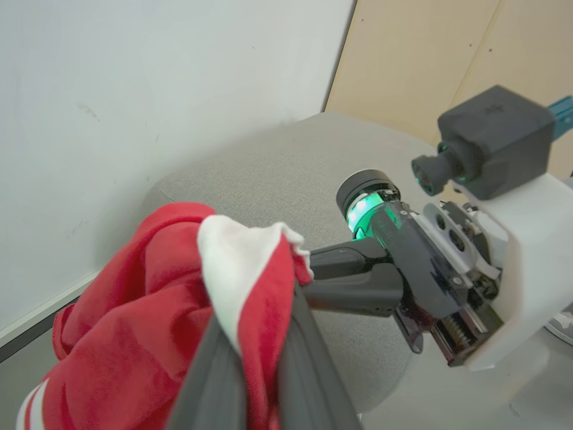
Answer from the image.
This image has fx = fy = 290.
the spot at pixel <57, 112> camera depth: 432mm
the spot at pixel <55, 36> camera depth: 394mm
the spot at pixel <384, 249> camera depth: 184mm
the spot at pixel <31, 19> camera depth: 359mm
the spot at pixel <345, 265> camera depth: 177mm
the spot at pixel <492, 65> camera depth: 1388mm
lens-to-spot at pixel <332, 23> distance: 1430mm
